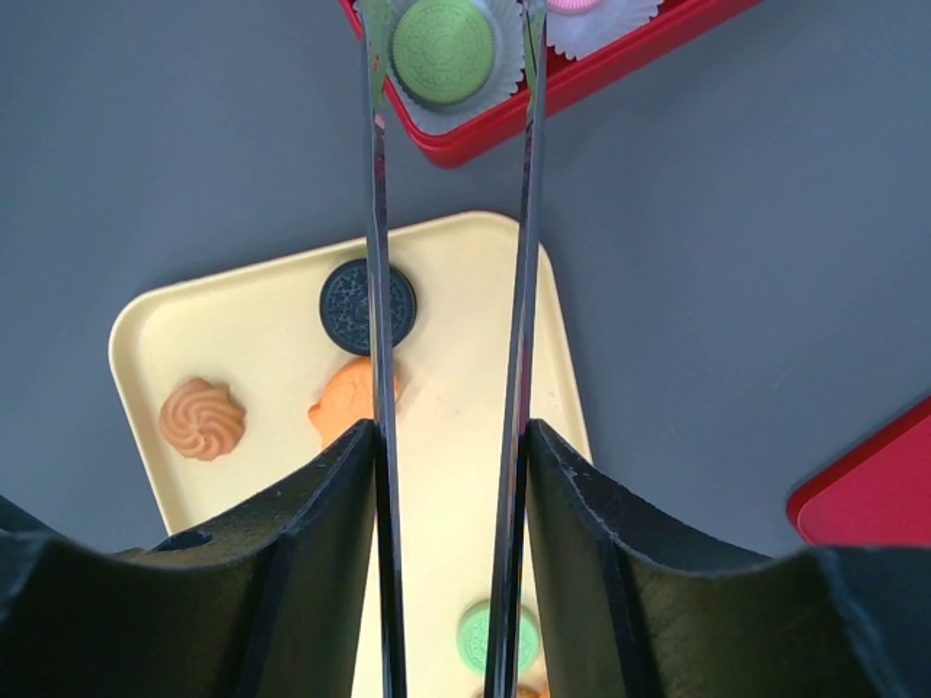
### Should a hand pushing the longish orange cookie @ (346, 400) toward the gripper rest on its left side, camera's view?
yes

### A hand reaching in from which edge of the photo is less likely to knock the yellow tray @ (240, 327), right or left?
right

### If the camera image were mistakenly flipped horizontally, would the longish orange cookie @ (346, 400) appear to the right or left of the gripper?
right

